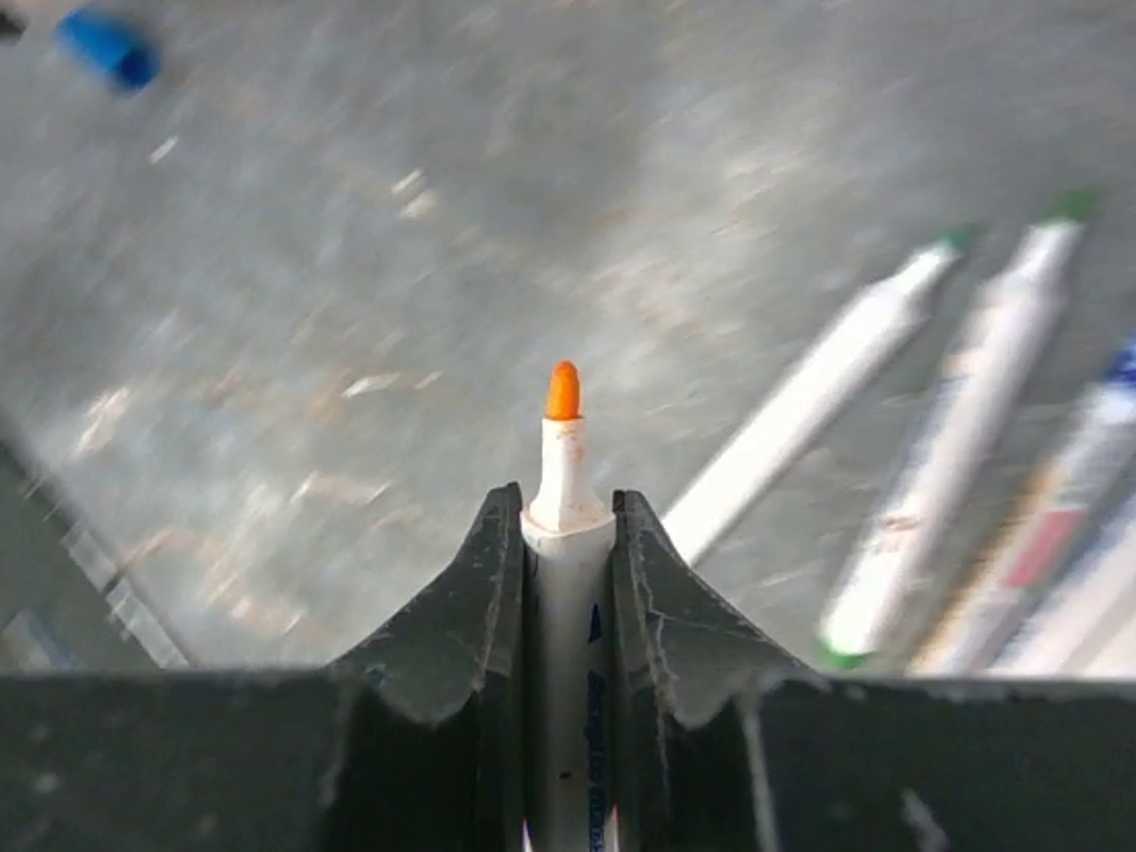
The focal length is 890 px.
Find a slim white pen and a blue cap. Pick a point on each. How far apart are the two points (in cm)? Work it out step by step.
Slim white pen: pixel (877, 320), depth ~ 18.7 cm
Blue cap: pixel (99, 42), depth ~ 28.4 cm
Offset across the image ~ 23.9 cm
Depth offset = 28.4 - 18.7 = 9.7 cm
Total distance = sqrt(offset across the image**2 + depth offset**2) = sqrt(23.9**2 + 9.7**2) = 25.8 cm
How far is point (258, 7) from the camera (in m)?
0.27
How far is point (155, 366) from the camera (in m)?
0.32
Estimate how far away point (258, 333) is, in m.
0.29
